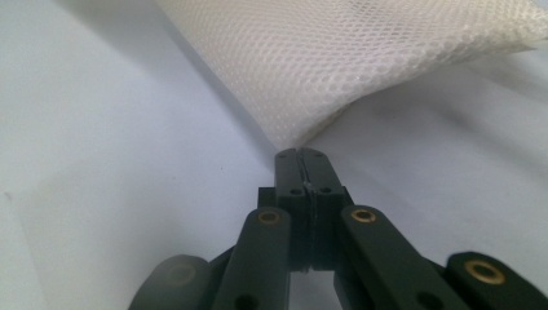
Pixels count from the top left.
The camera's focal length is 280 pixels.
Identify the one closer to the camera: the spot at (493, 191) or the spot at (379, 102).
The spot at (493, 191), I think.
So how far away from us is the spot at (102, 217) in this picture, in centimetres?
I'd estimate 12.9 cm.
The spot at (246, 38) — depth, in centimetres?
14.9 cm.
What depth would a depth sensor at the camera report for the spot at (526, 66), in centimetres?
15.3 cm or so.
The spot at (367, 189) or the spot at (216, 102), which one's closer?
Looks like the spot at (367, 189).
